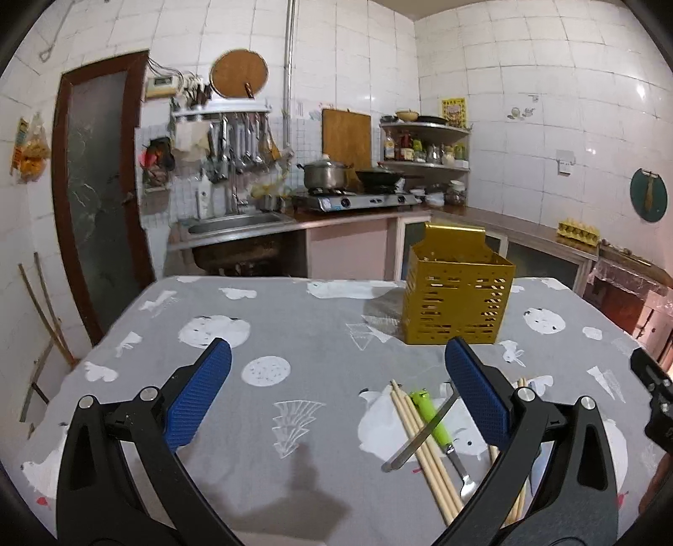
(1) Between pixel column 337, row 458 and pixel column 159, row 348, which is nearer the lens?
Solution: Going with pixel column 337, row 458.
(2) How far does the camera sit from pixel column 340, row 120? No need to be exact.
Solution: It's about 1.6 m away.
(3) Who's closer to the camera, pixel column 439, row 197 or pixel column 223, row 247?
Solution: The closer one is pixel column 223, row 247.
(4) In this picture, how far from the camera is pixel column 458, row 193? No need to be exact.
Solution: It's roughly 1.8 m from the lens.
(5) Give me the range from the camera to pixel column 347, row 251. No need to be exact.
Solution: 1.4 m, roughly.
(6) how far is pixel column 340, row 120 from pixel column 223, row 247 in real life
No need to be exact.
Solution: 1.2 m
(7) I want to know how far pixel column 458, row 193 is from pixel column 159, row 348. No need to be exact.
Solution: Just about 2.1 m.
